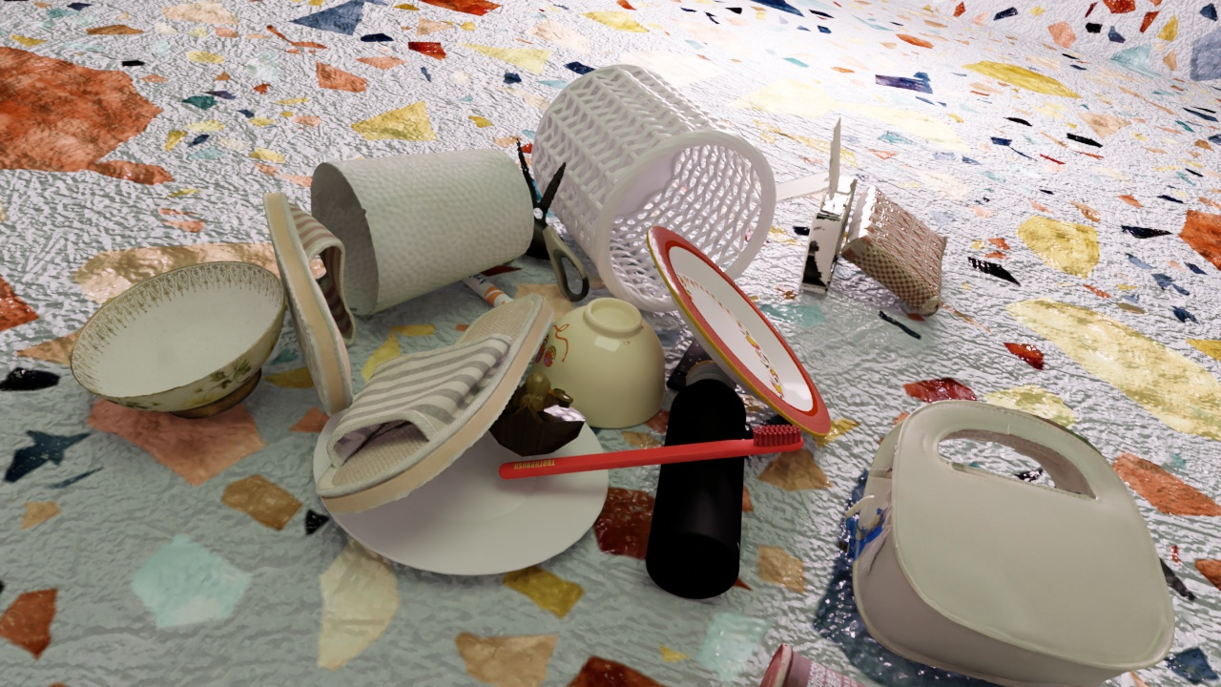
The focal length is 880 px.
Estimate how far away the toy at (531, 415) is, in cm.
64.4
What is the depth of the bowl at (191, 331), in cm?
62.7
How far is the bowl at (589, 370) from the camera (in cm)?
73.4
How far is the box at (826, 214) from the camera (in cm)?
96.8
